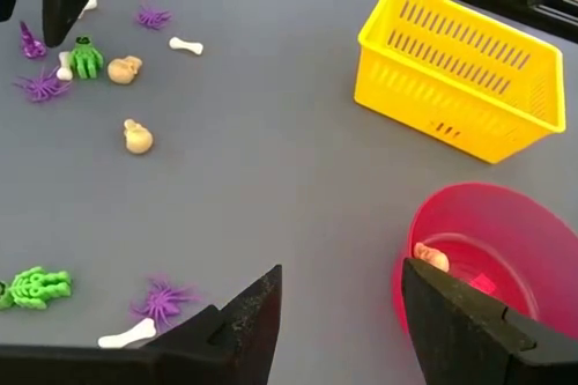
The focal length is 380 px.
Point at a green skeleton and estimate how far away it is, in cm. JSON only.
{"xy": [37, 287], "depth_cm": 17.3}
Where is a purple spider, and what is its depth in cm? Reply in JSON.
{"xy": [45, 87], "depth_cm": 24.6}
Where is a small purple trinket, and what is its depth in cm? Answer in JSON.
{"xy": [32, 46], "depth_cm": 26.0}
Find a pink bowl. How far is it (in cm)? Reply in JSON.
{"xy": [505, 242], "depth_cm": 24.1}
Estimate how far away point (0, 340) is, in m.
0.168
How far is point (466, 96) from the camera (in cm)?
25.4
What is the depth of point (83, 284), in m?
0.188
